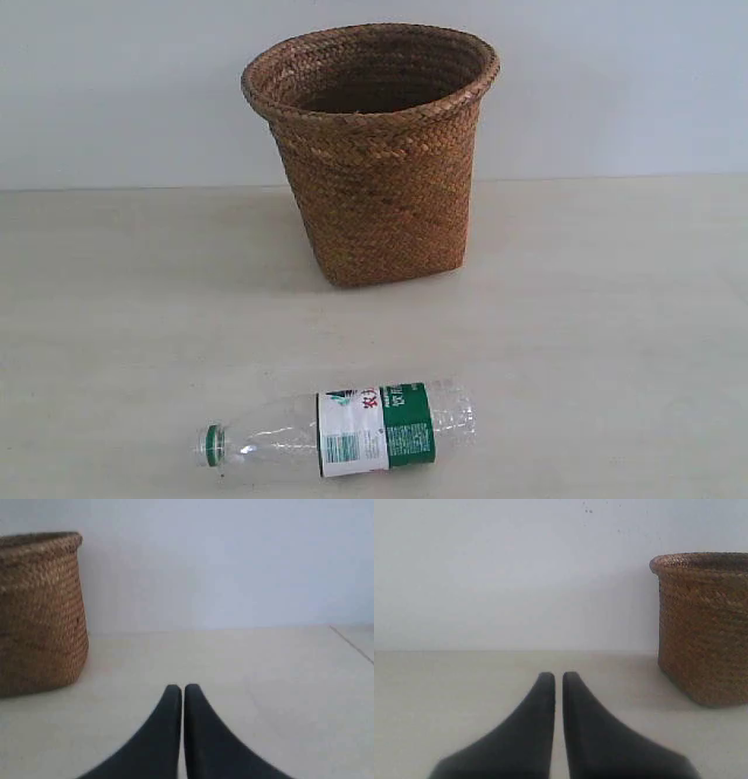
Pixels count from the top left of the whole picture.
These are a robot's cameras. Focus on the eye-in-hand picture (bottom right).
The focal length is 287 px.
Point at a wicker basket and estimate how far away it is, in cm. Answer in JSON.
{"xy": [704, 628], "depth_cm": 45.2}
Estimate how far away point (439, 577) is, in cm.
64.4
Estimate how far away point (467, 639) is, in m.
0.698
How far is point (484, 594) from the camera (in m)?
0.657
